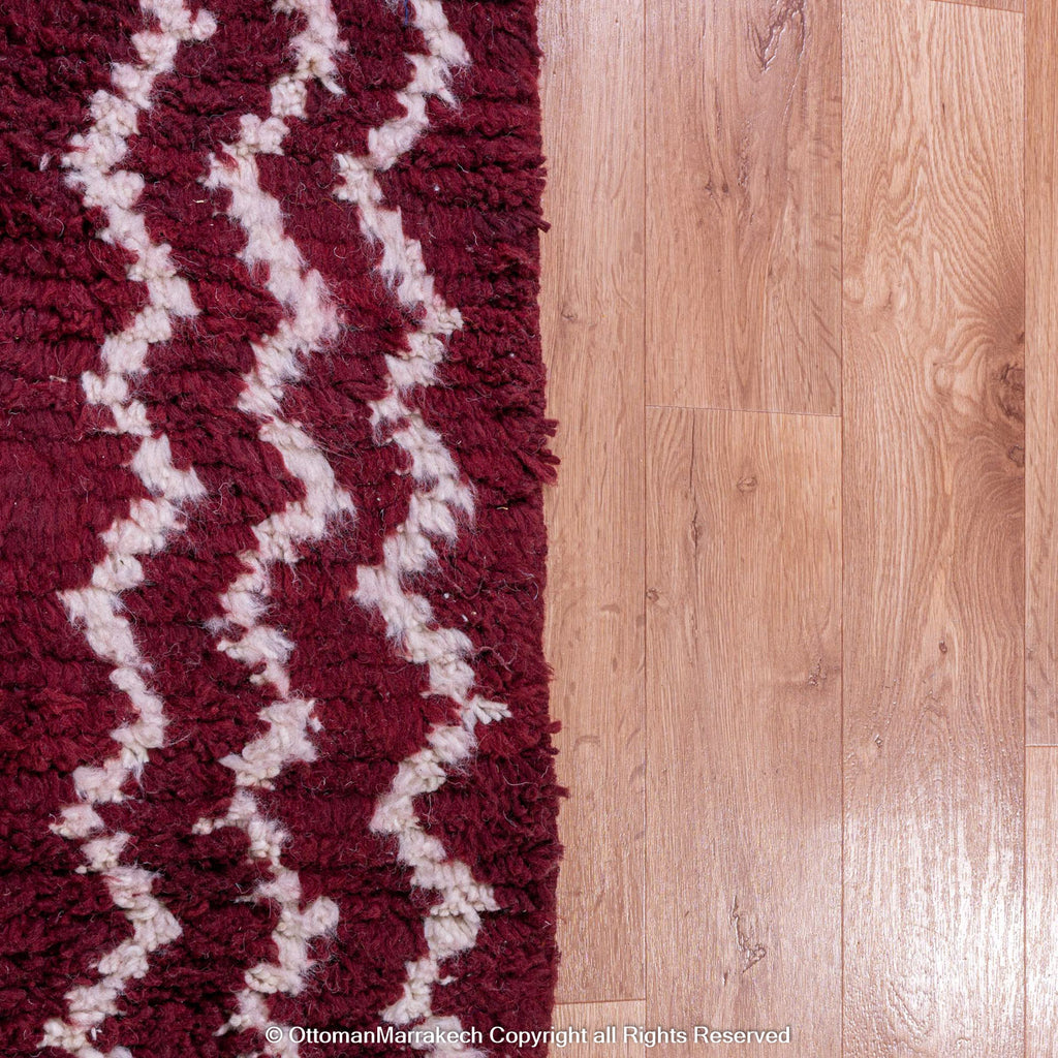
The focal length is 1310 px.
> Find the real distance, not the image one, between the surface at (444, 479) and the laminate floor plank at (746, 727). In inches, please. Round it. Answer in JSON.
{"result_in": 15}
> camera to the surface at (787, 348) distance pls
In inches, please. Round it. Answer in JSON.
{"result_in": 50}
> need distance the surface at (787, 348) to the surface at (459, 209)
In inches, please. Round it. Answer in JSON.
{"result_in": 14}
